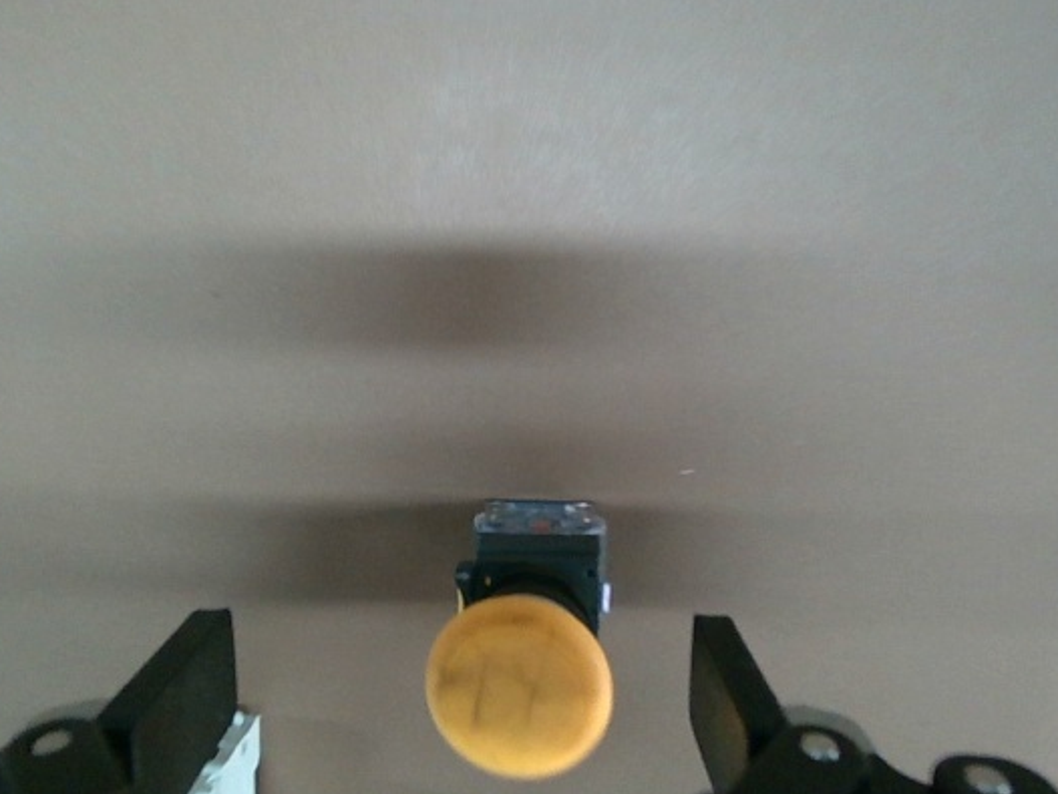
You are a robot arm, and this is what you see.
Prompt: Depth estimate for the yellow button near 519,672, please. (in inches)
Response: About 6.1 inches from the camera.

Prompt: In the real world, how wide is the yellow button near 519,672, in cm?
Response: Around 3.8 centimeters across.

